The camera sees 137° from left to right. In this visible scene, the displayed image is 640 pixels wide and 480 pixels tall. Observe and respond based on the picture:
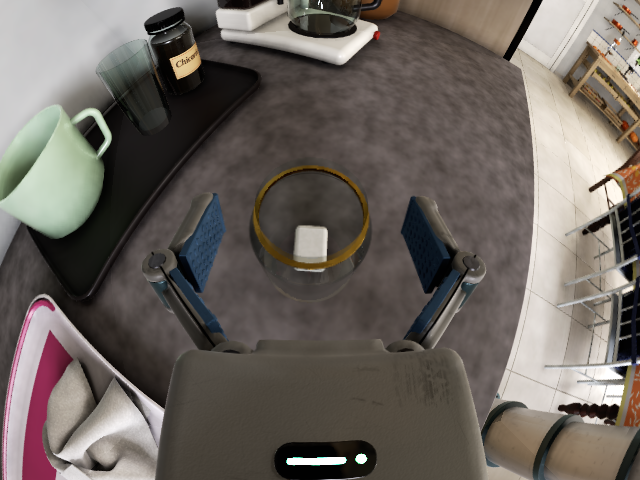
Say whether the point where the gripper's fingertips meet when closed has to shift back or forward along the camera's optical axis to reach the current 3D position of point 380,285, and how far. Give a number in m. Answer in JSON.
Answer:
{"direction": "forward", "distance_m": 0.086}

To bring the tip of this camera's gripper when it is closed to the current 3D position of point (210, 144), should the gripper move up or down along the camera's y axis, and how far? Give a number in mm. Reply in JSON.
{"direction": "up", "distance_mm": 92}

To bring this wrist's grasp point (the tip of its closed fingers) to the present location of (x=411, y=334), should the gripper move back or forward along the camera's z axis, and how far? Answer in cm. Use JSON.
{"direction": "back", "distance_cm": 5.5}

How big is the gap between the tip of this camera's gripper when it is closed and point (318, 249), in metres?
0.077

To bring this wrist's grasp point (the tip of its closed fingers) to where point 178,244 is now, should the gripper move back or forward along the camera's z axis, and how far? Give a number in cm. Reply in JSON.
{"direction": "back", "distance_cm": 3.9}

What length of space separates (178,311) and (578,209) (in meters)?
2.513

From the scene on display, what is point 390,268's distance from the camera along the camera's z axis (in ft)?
0.745

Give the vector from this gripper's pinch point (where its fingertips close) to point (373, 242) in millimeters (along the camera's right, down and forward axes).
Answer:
(50, 17, 100)

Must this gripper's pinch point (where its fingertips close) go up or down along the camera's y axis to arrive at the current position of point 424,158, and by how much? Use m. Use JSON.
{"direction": "up", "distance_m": 0.077}

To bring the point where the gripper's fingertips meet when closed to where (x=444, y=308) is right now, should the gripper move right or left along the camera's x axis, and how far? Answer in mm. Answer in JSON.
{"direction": "right", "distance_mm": 44}

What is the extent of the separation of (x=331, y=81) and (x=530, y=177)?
12.04 inches

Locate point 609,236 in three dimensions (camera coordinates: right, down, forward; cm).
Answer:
(255.3, -3.1, 135.7)

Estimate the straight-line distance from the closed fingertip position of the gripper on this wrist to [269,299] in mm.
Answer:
107

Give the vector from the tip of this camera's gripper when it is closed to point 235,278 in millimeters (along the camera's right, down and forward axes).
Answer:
(-69, 47, 82)

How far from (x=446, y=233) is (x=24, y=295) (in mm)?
449

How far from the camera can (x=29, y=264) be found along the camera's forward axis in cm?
20.1

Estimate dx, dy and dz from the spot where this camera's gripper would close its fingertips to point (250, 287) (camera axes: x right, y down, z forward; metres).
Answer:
(-0.055, 0.054, 0.080)

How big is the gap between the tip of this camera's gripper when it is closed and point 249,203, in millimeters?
127

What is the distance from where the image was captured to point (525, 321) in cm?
109.7

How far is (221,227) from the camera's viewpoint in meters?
0.134
